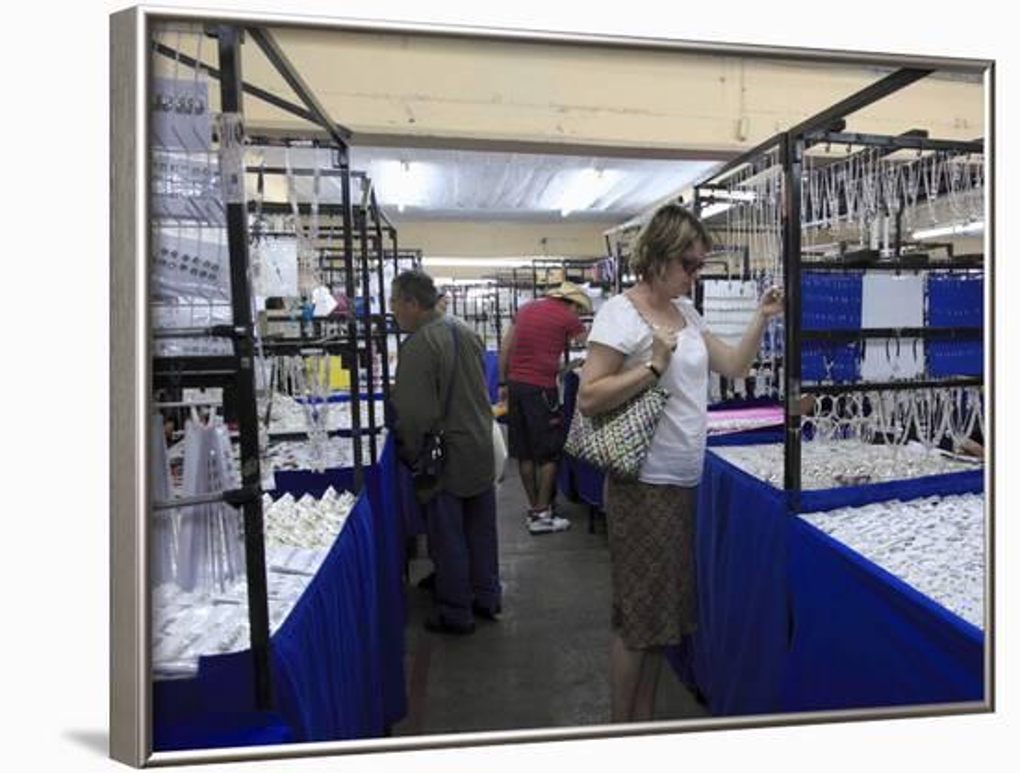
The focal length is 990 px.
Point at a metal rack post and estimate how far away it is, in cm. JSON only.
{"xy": [243, 380], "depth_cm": 221.4}
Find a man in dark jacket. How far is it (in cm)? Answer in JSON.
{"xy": [464, 442], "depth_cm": 428.8}
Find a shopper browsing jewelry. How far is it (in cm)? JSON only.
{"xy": [674, 453], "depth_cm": 296.2}
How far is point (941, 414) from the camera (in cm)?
362.6
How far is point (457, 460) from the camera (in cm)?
430.7
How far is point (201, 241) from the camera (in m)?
2.28
